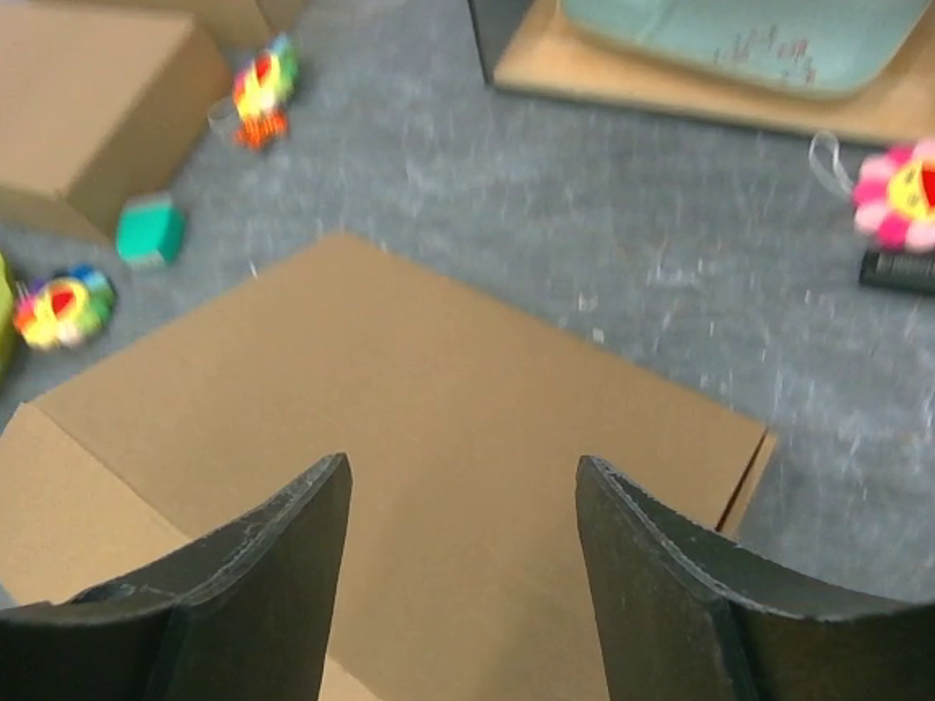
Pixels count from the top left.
Q1. quick one: does the flower toy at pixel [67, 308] move right or left to get to the flower charm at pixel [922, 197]?
A1. right

Q2. Toward the flower toy in the image: is the flower charm moved up or down?
A2. down

